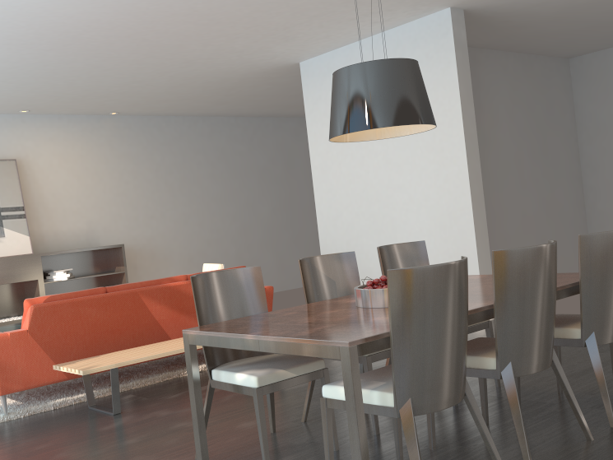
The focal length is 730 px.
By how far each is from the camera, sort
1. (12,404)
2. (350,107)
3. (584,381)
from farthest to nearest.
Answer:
(12,404) > (584,381) > (350,107)

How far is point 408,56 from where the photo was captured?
7778mm

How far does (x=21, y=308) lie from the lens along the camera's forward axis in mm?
9262

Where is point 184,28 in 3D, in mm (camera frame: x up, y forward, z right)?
(1921, 6898, -1161)

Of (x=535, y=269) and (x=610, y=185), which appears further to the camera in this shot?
(x=610, y=185)

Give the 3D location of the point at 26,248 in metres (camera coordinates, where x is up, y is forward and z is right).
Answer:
(-0.25, 9.67, -3.79)

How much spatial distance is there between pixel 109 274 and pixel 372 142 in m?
4.28

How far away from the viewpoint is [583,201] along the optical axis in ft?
36.1

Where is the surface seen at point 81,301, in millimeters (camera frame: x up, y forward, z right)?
(-543, 5441, -1703)

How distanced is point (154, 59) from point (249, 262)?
5361 mm

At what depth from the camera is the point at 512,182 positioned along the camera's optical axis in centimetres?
978

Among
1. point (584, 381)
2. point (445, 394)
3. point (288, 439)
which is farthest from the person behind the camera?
point (584, 381)

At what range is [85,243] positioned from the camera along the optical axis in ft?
34.8

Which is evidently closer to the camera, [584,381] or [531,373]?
[531,373]

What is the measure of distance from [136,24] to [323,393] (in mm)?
4579

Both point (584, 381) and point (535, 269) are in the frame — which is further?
point (584, 381)

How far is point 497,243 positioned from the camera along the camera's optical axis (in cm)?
946

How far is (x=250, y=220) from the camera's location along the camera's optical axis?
41.8 ft

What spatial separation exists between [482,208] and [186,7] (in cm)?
351

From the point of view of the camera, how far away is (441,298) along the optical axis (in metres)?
2.85

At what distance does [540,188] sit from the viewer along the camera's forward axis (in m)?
10.2

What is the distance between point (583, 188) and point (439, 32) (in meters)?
4.69

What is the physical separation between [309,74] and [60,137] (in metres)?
4.00
